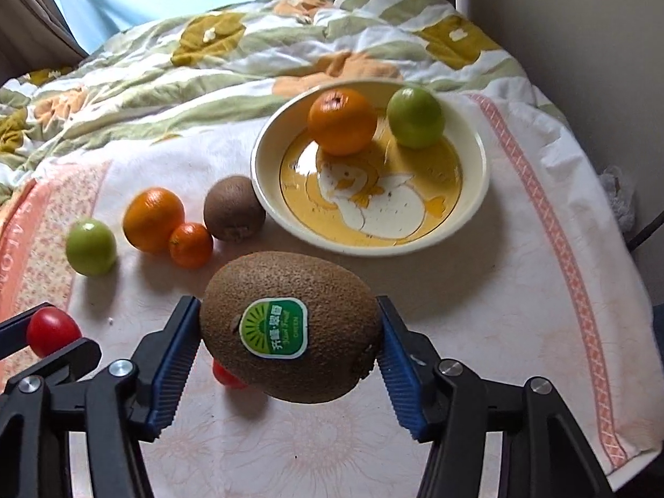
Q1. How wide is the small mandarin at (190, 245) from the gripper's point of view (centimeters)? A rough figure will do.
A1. About 4cm, judging by the image.

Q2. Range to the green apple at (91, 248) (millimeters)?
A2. It's roughly 259mm from the lens.

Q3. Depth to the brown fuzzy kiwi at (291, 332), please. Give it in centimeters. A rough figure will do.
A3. I'd say 9cm.

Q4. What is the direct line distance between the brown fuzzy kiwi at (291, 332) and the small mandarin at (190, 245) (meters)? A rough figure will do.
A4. Around 0.18m.

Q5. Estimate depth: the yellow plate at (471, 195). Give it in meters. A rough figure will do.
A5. I'd say 0.22m.

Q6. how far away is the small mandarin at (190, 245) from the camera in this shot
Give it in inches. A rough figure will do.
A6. Maybe 10in.

